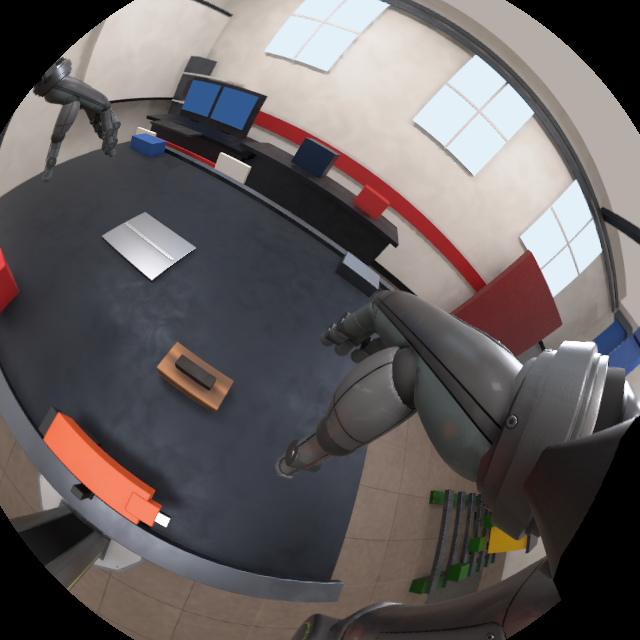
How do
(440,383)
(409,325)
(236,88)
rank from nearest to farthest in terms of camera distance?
(440,383)
(409,325)
(236,88)

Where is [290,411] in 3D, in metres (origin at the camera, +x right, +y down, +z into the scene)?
(-0.066, 0.205, 0.469)

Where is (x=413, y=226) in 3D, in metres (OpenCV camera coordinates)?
(1.189, -1.189, 2.495)

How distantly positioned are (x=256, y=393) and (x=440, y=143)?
9.558 ft

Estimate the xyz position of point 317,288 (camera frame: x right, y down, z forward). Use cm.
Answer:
(-0.9, -10.8, 76.1)

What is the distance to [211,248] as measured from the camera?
0.603 metres

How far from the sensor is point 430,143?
5.727 feet

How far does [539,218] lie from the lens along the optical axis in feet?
5.473

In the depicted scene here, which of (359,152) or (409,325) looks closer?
(409,325)

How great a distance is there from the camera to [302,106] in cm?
180.0

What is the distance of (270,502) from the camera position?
32.5cm

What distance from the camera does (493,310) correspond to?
7.850 feet

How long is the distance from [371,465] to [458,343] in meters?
1.683

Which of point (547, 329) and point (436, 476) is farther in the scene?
point (547, 329)

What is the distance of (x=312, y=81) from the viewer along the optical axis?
1.537m

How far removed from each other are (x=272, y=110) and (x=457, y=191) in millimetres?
2505

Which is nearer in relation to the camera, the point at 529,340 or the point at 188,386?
the point at 188,386

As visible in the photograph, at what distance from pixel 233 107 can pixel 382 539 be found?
3788mm

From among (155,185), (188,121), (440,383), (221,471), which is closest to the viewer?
(440,383)

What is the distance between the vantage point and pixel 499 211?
1926mm

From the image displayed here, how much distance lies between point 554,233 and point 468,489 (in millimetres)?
3486

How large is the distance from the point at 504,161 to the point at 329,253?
2.724 meters

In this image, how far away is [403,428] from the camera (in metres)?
1.700
